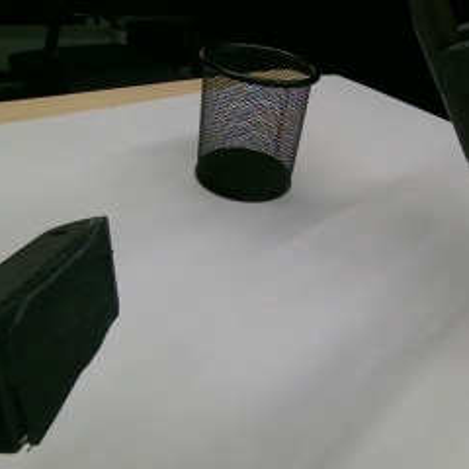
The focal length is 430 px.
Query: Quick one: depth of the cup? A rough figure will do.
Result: 0.28m.
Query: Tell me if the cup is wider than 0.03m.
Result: Yes.
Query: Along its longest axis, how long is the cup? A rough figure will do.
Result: 0.13m.
